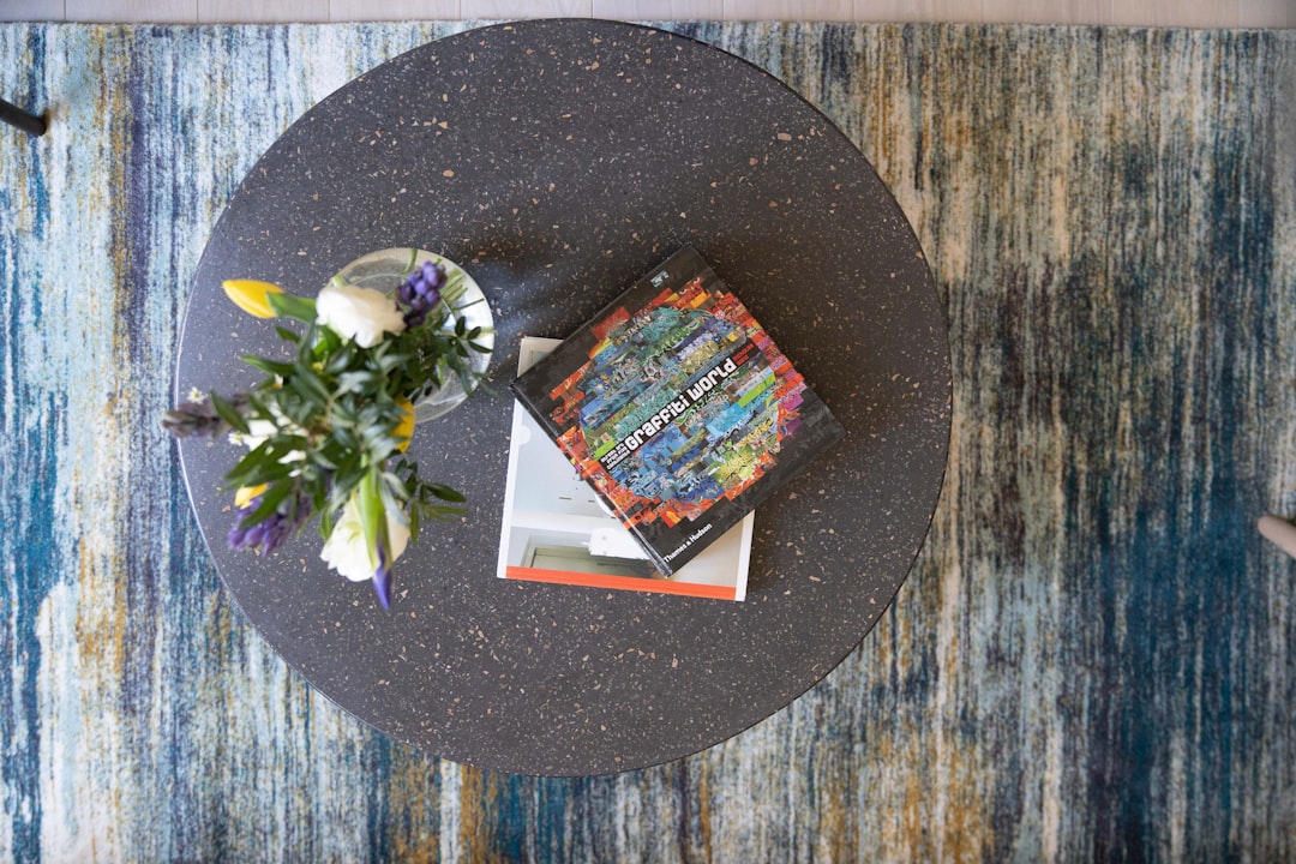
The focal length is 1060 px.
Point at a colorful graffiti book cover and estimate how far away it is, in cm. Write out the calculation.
Pixel: (678, 409)
Edge pixels: (593, 319), (763, 498)
Apparent span = sqrt((763 - 593)^2 + (498 - 319)^2) = 247 px
Actual span: about 25.7 cm
Depth = focal length * actual span / apparent span = 1060 * 25.7 / 247 = 110.3 cm
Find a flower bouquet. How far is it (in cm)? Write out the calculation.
Pixel: (343, 417)
Edge pixels: (265, 553), (417, 250)
Apparent span = sqrt((417 - 265)^2 + (553 - 250)^2) = 339 px
Actual span: about 28.1 cm
Depth = focal length * actual span / apparent span = 1060 * 28.1 / 339 = 87.9 cm
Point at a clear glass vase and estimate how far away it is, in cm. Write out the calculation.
Pixel: (451, 298)
Edge pixels: (393, 249), (474, 388)
Apparent span = sqrt((474 - 393)^2 + (388 - 249)^2) = 161 px
Actual span: about 16.6 cm
Depth = focal length * actual span / apparent span = 1060 * 16.6 / 161 = 109.3 cm
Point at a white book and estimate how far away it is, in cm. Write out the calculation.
Pixel: (587, 528)
Edge pixels: (509, 472), (741, 599)
Apparent span = sqrt((741 - 509)^2 + (599 - 472)^2) = 264 px
Actual span: about 28.4 cm
Depth = focal length * actual span / apparent span = 1060 * 28.4 / 264 = 114.0 cm
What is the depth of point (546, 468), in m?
1.137
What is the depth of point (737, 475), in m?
1.098
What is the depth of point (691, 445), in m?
1.099
